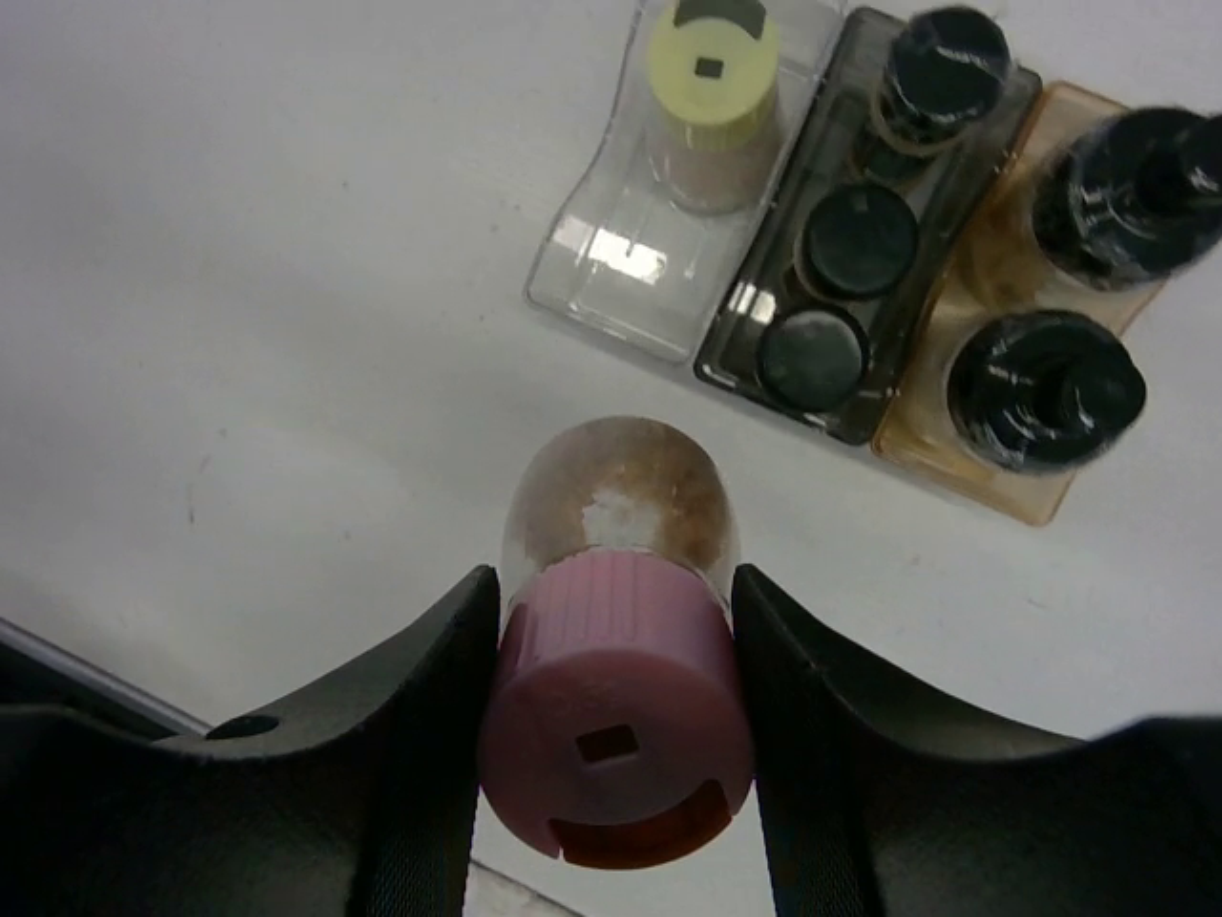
width across the pink cap = 0.04m
the pink cap range from camera = 0.12m
